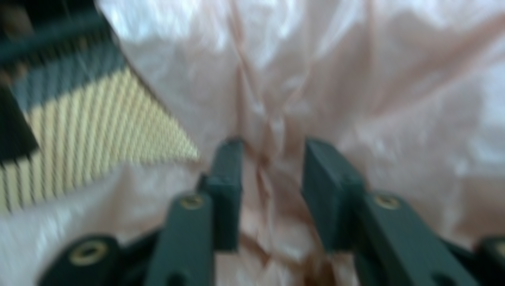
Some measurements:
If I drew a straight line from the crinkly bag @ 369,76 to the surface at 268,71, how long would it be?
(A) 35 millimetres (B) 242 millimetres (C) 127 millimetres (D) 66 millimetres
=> A
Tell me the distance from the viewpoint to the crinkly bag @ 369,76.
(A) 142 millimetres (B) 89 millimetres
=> B
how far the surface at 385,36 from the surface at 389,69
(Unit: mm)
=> 11 millimetres
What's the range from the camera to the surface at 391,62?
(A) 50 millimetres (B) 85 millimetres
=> B
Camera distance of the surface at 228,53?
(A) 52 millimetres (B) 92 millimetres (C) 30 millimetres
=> B
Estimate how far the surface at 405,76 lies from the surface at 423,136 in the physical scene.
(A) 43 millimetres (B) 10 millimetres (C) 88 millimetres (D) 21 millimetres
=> D
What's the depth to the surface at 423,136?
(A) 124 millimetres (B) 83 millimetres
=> B
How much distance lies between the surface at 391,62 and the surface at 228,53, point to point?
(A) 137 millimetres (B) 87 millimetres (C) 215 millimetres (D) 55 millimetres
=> D
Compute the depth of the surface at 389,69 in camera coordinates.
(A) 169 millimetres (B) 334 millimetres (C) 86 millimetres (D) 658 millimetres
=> C
